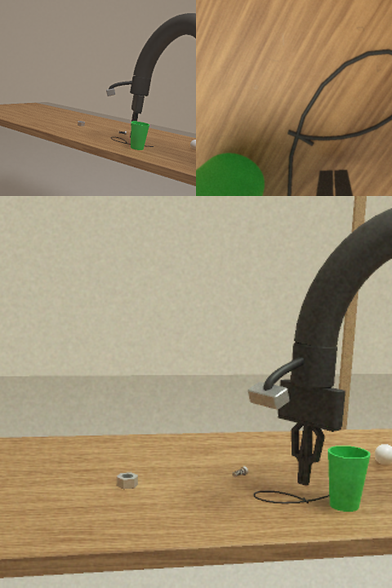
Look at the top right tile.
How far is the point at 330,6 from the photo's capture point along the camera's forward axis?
0.161 metres

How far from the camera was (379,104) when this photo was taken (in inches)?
6.79

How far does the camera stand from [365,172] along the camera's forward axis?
0.187 meters

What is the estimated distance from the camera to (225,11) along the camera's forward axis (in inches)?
6.73

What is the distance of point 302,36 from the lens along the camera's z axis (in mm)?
168
